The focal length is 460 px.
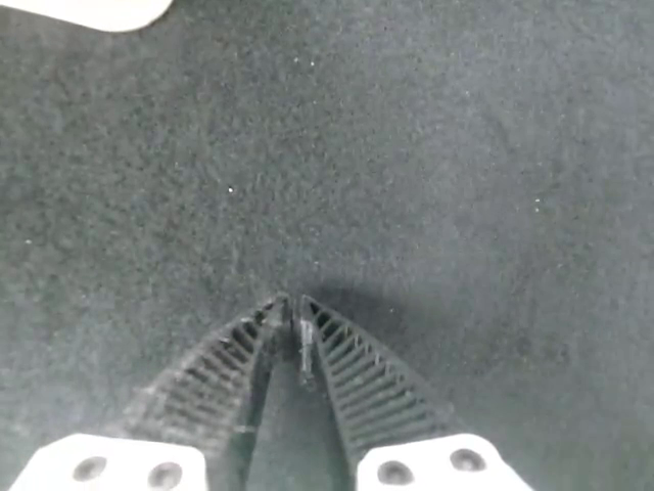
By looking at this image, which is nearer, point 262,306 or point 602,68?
point 262,306

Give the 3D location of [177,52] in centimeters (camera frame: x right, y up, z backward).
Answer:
(-4.0, 5.2, -12.9)

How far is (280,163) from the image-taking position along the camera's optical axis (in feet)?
0.432

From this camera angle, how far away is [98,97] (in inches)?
4.94

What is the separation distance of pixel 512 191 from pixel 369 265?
0.050 metres

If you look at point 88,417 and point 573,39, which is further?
point 573,39

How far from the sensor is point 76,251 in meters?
0.123

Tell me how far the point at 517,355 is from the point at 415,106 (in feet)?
0.264

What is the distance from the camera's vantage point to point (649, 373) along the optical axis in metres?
0.144

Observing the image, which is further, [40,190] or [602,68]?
[602,68]

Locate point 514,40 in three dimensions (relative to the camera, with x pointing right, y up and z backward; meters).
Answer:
(0.059, 0.061, -0.143)

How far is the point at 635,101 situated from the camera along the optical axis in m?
0.148

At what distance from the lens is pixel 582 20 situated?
146mm

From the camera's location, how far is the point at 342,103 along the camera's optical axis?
13.5 cm

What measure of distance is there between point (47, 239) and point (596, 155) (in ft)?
0.528

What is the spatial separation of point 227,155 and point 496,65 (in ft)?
0.280

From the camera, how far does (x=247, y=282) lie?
129 millimetres

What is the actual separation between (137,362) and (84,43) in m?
0.087

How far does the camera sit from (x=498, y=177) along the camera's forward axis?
5.54 inches

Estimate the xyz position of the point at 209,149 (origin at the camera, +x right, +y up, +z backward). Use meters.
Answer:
(-0.031, 0.025, -0.129)

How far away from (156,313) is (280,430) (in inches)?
1.87
